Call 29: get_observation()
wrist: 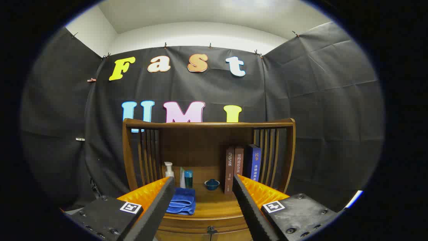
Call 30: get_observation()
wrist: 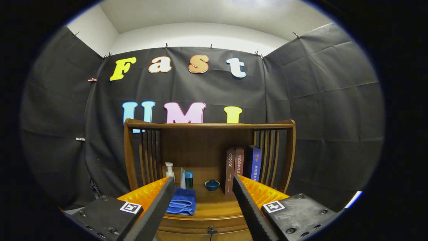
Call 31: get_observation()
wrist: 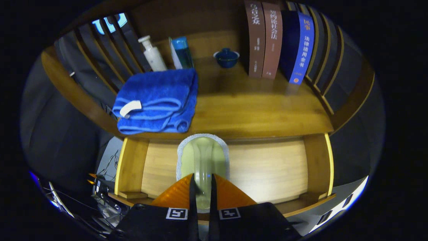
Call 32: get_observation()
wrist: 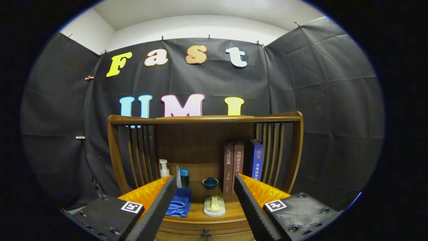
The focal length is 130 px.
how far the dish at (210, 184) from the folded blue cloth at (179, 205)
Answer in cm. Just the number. 20.5
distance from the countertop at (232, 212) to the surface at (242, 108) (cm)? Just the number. 83.6
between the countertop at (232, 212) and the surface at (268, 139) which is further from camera surface at (268, 139)
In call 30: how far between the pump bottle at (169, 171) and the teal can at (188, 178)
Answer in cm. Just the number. 9.8
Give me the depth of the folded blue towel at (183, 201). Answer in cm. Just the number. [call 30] 35.2
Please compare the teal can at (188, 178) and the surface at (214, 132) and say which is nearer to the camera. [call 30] teal can at (188, 178)
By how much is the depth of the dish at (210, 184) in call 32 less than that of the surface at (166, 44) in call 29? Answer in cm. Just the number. 60.0
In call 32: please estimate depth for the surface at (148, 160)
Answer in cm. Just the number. 49.0
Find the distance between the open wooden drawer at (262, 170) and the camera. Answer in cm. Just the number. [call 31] 28.3
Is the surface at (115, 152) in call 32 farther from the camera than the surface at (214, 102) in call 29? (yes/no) No
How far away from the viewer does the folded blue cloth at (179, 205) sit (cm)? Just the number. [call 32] 31.7
